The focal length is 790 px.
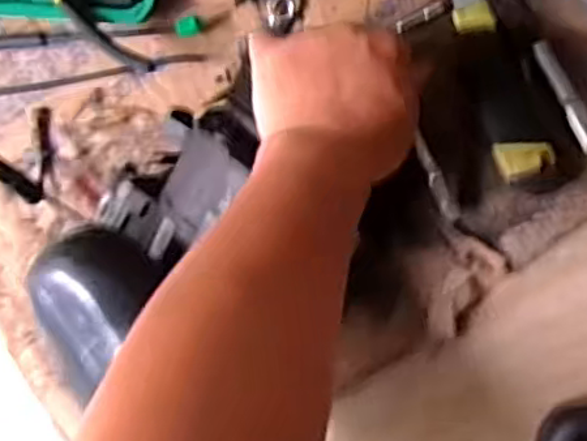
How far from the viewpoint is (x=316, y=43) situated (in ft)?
1.394

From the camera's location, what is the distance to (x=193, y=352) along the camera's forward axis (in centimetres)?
26.7

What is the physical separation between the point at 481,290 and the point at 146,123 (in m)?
0.279

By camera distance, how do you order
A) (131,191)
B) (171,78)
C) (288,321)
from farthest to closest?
(171,78), (131,191), (288,321)

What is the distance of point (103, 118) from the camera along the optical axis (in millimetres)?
613

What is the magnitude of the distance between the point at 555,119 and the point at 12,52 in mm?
415

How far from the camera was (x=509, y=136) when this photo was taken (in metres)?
0.548

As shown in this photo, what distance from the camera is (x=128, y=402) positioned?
0.801 feet

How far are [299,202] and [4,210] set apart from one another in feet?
1.209

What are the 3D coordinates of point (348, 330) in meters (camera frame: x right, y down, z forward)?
(0.040, 0.078, 0.585)

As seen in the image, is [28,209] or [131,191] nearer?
[131,191]

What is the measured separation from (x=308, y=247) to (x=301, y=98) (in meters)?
0.108

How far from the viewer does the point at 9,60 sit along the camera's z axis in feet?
2.032

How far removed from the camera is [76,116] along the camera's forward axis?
613mm

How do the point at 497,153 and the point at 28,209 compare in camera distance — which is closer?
the point at 497,153

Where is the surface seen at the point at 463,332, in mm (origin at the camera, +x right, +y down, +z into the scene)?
(123, 79, 590)

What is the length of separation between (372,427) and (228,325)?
0.356 meters

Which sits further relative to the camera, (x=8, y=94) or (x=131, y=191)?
(x=8, y=94)

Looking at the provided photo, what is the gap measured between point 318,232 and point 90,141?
0.325 meters

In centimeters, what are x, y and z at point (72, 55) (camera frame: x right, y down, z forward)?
(-17.4, -13.0, 61.3)

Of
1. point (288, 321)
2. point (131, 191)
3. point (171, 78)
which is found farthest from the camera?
point (171, 78)

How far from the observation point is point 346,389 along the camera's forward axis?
0.605m

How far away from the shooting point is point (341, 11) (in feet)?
1.888
